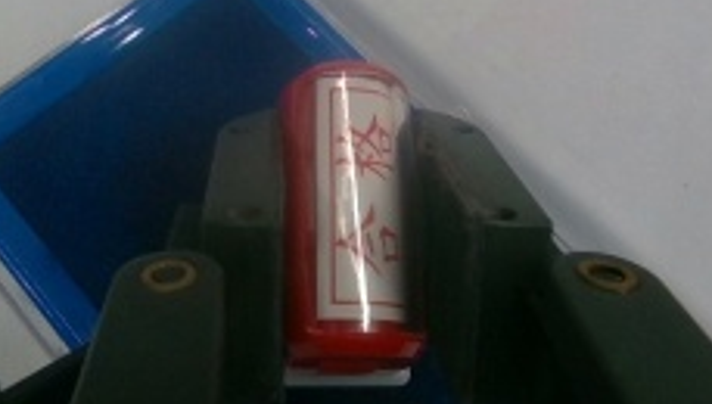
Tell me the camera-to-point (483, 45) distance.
170 mm
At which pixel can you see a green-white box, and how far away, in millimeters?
green-white box not visible
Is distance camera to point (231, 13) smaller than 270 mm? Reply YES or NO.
YES
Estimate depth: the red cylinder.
91 mm
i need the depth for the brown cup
not found
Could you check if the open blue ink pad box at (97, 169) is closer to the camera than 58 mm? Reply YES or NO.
NO
